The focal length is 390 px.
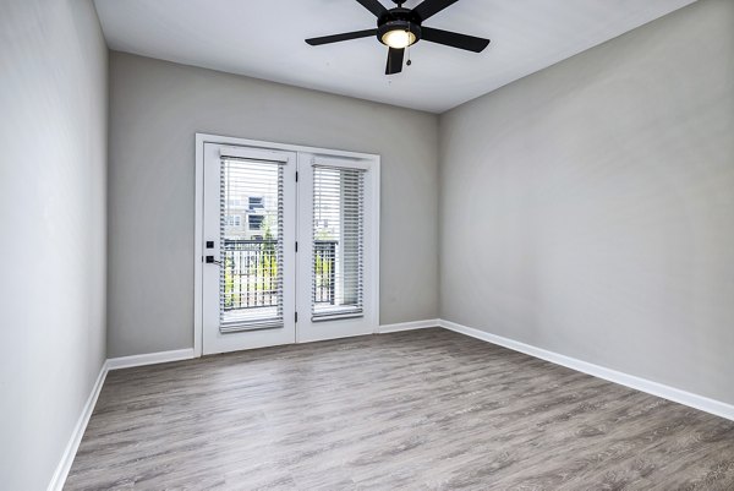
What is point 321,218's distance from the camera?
454 centimetres

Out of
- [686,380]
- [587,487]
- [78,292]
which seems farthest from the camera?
[686,380]

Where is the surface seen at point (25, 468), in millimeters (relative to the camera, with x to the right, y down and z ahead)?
(-1258, 819, 1438)

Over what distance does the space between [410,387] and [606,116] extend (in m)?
2.83

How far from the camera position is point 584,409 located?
109 inches

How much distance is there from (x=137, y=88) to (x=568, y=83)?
4034mm

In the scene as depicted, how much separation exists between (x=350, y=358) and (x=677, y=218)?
9.79 feet

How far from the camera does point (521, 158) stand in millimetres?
4164

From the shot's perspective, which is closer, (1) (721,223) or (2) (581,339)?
(1) (721,223)

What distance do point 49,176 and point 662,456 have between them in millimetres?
3443

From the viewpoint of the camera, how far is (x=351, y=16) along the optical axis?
9.89 feet

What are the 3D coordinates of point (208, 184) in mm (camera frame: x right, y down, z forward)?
(-1594, -615, 3930)

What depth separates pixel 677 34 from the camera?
9.53 feet

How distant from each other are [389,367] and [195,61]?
347 cm

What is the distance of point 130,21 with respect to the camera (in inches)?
122

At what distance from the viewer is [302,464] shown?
6.85 ft

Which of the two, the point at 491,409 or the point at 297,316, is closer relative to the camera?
the point at 491,409

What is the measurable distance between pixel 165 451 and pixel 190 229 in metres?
2.20

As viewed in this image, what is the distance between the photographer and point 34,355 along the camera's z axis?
155 centimetres

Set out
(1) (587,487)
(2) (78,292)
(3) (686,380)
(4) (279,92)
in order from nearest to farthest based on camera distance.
(1) (587,487)
(2) (78,292)
(3) (686,380)
(4) (279,92)

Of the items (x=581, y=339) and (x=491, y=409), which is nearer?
(x=491, y=409)

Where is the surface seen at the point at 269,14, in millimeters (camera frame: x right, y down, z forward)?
(-741, -1762, 2977)

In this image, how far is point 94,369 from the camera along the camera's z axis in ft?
9.59
